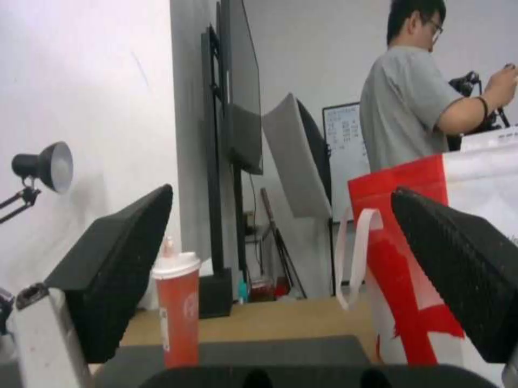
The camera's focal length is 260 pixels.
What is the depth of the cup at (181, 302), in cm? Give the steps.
True size ~ 7.2 cm
Opposite edges: (158, 302), (198, 303)
Size in the image = sqrt((198 - 158)**2 + (303 - 302)**2) = 40 px
Depth = focal length * true size / size in the image = 260 * 7.2 / 40 = 46.8 cm
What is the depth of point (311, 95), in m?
3.163
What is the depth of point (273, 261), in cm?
337.7
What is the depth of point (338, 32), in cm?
311.6
